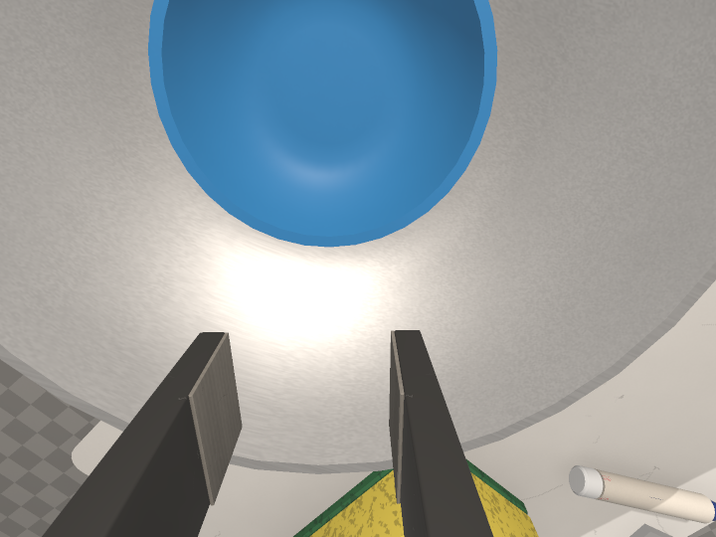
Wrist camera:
Query: is the bowl at (478,274) further away than 20 cm from cam
a) No b) Yes
Result: a) No
Query: What's the depth to the surface at (343,439)?
a) 10.6 cm b) 22.9 cm
Result: a) 10.6 cm
Query: Along the viewing direction, how far away is the marker at (641,494)?
a) 4.6 cm b) 9.0 cm c) 17.6 cm d) 2.4 cm
Result: c) 17.6 cm
Query: For the surface at (604,406) and the surface at (308,289), how much farther from the camera is the first?
a) 2.4 cm b) 3.8 cm c) 1.5 cm
Result: b) 3.8 cm
Query: Say the depth of the surface at (597,150).
a) 20.4 cm b) 10.7 cm
Result: b) 10.7 cm
Query: How far off is the surface at (228,228) from whoever took this picture?
a) 7.9 cm b) 13.0 cm c) 4.8 cm d) 2.9 cm
Result: b) 13.0 cm
Query: which of the surface at (385,238) and the surface at (684,240) does the camera see from farther away
a) the surface at (684,240) b) the surface at (385,238)
Result: b) the surface at (385,238)
